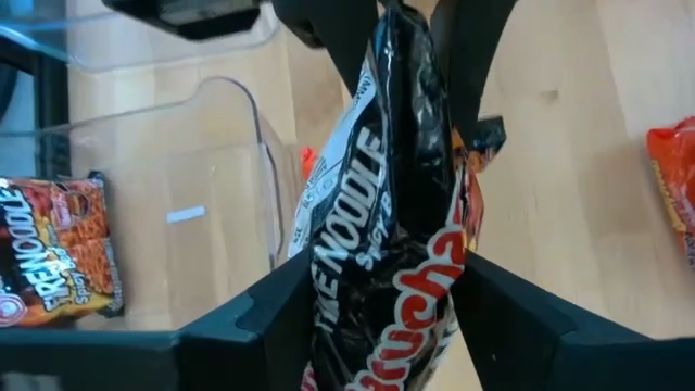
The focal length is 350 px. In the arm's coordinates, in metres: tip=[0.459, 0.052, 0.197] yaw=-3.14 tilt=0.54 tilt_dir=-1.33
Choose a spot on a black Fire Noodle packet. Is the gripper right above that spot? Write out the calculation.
Black Fire Noodle packet: pixel (392, 217)
Where the gripper would land: (383, 260)
Error right in the image ≈ 0.004 m
Error up in the image ≈ 0.010 m
Image right, in the arm's axes = (cos(yaw), sin(yaw)) = (cos(-3.14), sin(-3.14)) = (-1.000, -0.002)
Image up, in the arm's axes = (-sin(yaw), cos(yaw)) = (0.002, -1.000)
Move = error right * image right + error up * image up = 0.004 * (-1.000, -0.002) + 0.010 * (0.002, -1.000) = (-0.004, -0.010) m
Goal = tip + move = (0.459, 0.052) + (-0.004, -0.010) = (0.455, 0.042) m
Length of the move = sqrt((-0.004)^2 + (-0.010)^2) = 0.011 m
Lined up (within 0.02 m)? 0.011 < 0.02, so yes
